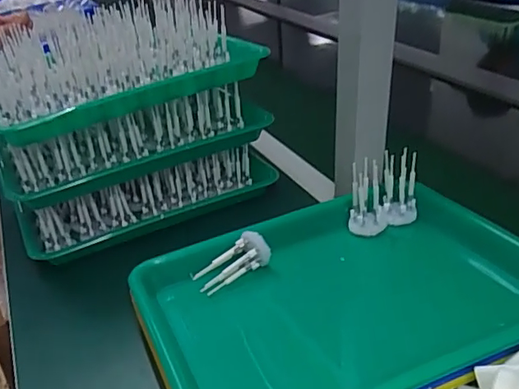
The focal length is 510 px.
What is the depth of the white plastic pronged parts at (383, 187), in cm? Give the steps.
Opposite edges: (384, 152), (383, 231)
Actual span: about 8.2 cm
Span in the image = sqrt((384 - 383)^2 + (231 - 152)^2) = 79 px
Distance from the camera = focal length * actual span / span in the image = 510 * 8.2 / 79 = 52.9 cm
